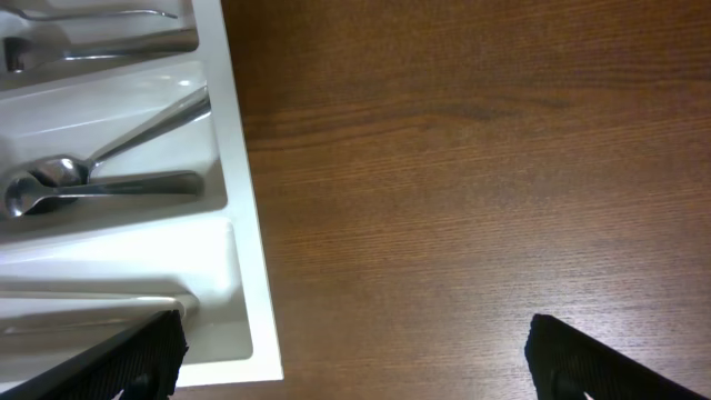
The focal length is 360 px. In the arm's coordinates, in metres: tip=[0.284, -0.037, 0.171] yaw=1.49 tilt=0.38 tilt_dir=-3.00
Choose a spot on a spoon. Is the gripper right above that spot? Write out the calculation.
Spoon: at (26, 190)
Where the gripper would land: (374, 229)
Gap right in the image ~ -0.290 m
Gap up in the image ~ 0.028 m
Image right, in the arm's axes = (cos(yaw), sin(yaw)) = (cos(1.49), sin(1.49)) = (0.081, 0.997)
Image up, in the arm's axes = (-sin(yaw), cos(yaw)) = (-0.997, 0.081)
Move = gap right * image right + gap up * image up = -0.290 * (0.081, 0.997) + 0.028 * (-0.997, 0.081) = (-0.051, -0.287) m
New position = tip + move = (0.284, -0.037) + (-0.051, -0.287) = (0.233, -0.324) m
Distance to move = sqrt((-0.051)**2 + (-0.287)**2) = 0.291 m
Lined up (within 0.02 m)? 0.291 >= 0.02, so no
